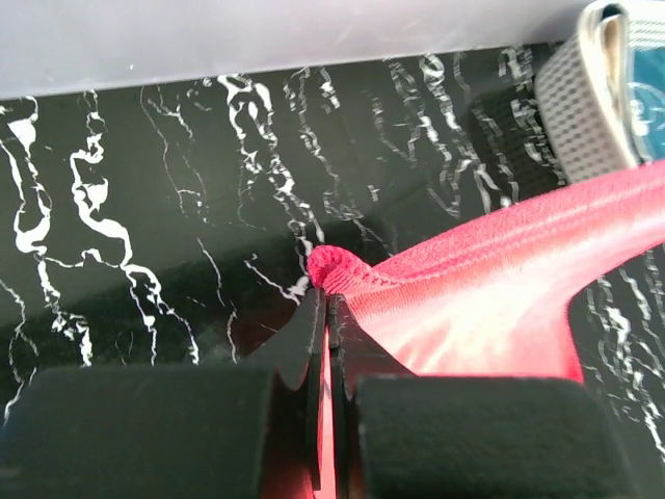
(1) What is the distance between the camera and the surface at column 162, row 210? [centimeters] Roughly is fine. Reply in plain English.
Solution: The camera sees the surface at column 162, row 210 at a depth of 30 centimeters.
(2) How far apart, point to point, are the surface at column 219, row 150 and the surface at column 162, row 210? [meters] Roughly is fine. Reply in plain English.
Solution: The vector from the surface at column 219, row 150 to the surface at column 162, row 210 has a length of 0.07 meters.
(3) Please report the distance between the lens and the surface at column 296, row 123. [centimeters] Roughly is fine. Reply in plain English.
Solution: From the viewpoint of this photo, the surface at column 296, row 123 is 36 centimeters away.
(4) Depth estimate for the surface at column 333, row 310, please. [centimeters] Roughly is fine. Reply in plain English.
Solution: From the lens, the surface at column 333, row 310 is about 12 centimeters away.
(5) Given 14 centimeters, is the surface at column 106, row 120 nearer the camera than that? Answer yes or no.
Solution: no
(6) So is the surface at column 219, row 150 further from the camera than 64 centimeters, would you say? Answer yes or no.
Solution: no
